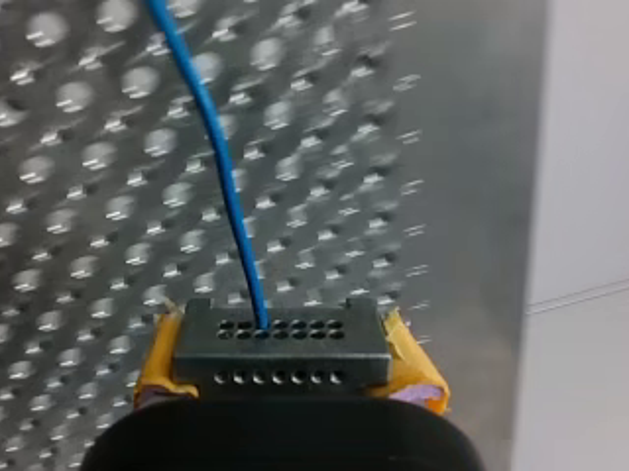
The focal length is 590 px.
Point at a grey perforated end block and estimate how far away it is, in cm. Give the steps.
Position in the image: (321, 350)
Edges: (175, 347), (386, 347)
Apparent size = 386 - 175 = 211 px
True size ≈ 3.9 cm
Distance = focal length · true size / apparent size = 590 · 3.9 / 211 = 10.9 cm
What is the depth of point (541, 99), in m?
0.20
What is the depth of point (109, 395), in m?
0.25
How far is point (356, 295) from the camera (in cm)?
24.2
